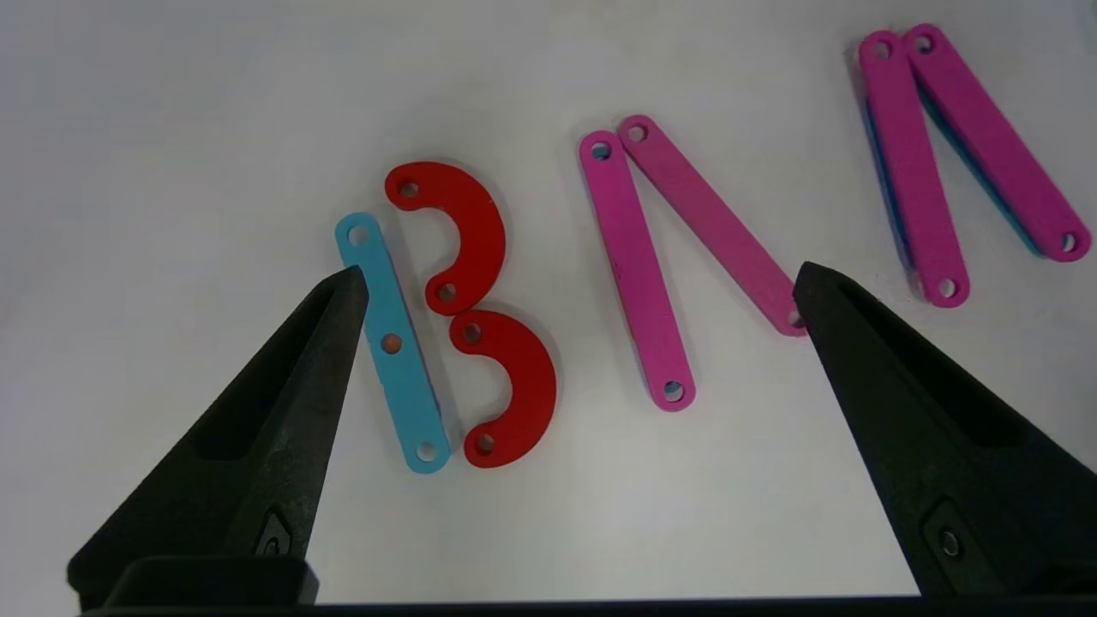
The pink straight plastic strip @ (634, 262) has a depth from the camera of 252 millimetres.
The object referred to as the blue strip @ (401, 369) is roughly 120 millimetres long.
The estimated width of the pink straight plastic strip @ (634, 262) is 21 millimetres.
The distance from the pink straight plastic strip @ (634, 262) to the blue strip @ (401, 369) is 115 millimetres.
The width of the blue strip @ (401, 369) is 21 millimetres.
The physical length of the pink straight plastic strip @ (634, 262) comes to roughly 132 millimetres.
